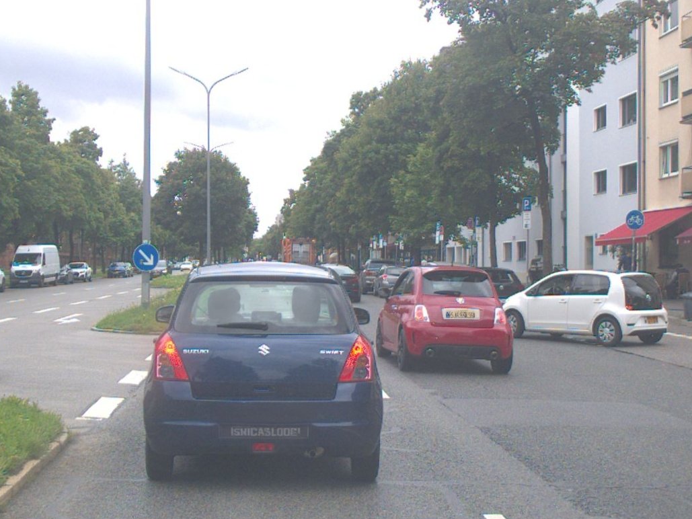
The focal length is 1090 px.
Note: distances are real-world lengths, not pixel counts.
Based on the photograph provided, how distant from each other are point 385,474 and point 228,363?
1.32 metres

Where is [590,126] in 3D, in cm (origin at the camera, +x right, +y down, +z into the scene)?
(1190, -617, 5350)

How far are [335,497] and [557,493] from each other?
154 centimetres

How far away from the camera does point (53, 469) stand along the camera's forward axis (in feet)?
25.7

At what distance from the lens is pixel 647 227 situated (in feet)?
137

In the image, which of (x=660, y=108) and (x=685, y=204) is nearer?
(x=685, y=204)

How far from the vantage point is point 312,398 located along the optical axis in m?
7.13

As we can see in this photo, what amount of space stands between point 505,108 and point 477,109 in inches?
36.2

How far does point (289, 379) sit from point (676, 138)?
39.0m

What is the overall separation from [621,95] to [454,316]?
37015 mm

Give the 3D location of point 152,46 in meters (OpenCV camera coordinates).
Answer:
(-4.36, -4.58, 24.23)

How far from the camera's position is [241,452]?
7058 millimetres

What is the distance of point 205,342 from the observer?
720cm

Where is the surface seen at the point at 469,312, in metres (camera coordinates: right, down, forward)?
(1.67, 0.69, 14.87)

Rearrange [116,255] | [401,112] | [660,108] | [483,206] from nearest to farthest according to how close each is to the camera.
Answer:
1. [116,255]
2. [483,206]
3. [660,108]
4. [401,112]

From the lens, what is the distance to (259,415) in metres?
7.15

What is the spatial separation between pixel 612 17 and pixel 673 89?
14.4 metres

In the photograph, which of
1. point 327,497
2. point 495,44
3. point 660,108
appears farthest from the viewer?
point 660,108

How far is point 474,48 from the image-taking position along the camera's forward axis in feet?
108

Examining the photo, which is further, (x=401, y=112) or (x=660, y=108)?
(x=401, y=112)

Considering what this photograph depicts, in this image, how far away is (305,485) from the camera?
7163mm

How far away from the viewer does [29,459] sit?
7.48m

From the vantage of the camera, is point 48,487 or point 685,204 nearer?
point 48,487
